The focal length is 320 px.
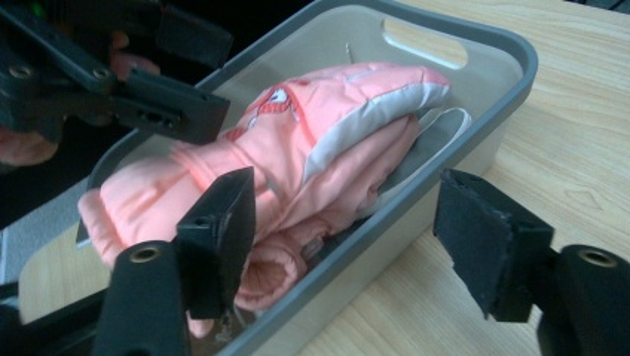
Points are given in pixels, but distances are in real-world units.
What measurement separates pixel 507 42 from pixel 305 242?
0.167 m

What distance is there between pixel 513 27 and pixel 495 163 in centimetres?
16.9

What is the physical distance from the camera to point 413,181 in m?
0.154

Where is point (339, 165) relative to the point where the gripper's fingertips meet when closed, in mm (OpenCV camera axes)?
(4, -15, 46)

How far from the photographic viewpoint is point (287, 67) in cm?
29.4

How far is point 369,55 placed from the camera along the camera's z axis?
30.3cm

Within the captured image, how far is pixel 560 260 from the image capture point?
0.067m

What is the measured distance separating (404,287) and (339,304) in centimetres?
4.7

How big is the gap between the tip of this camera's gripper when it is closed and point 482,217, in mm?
47

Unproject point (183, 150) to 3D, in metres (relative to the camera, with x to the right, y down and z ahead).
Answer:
(-0.061, -0.013, 0.151)

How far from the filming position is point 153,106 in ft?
0.346

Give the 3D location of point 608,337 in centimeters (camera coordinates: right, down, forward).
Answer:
(4.5, 2.4, 5.0)

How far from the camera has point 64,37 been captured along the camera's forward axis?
0.392ft

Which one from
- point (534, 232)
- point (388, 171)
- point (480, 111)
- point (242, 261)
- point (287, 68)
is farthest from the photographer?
point (287, 68)

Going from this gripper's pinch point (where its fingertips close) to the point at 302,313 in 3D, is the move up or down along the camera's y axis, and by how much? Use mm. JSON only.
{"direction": "down", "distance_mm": 62}

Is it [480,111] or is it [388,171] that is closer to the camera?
[388,171]

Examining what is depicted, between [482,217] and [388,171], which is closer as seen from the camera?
[482,217]

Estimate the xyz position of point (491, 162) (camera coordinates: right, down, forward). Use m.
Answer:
(0.129, -0.012, 0.233)

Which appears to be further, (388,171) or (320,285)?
(388,171)

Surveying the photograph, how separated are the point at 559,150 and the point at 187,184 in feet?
0.833

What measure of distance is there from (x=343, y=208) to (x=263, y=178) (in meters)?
0.050

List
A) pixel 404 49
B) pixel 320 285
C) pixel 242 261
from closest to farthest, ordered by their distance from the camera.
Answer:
pixel 242 261 < pixel 320 285 < pixel 404 49

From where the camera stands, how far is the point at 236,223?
0.082 m

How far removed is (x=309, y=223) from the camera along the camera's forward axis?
16.9cm

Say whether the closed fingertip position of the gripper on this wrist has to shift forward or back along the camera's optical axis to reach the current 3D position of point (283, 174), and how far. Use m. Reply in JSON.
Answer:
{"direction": "forward", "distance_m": 0.034}

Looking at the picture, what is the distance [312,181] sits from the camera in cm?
15.2

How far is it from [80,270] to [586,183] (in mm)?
421
